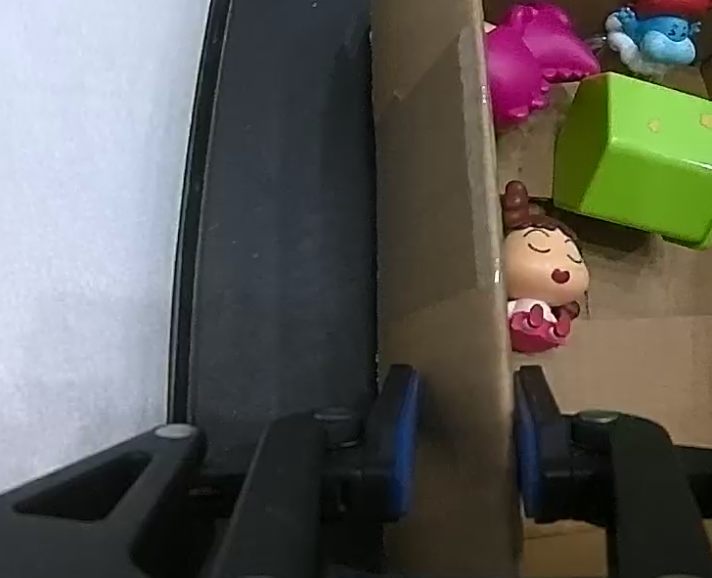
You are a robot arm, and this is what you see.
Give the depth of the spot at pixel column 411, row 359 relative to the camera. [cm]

17.7cm

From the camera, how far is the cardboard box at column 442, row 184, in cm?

16.3cm

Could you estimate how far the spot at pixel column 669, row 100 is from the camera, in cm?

21.6cm

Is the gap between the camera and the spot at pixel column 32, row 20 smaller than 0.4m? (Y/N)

Y

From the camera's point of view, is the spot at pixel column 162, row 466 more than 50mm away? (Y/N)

Y

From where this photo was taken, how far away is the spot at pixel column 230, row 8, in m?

0.255m

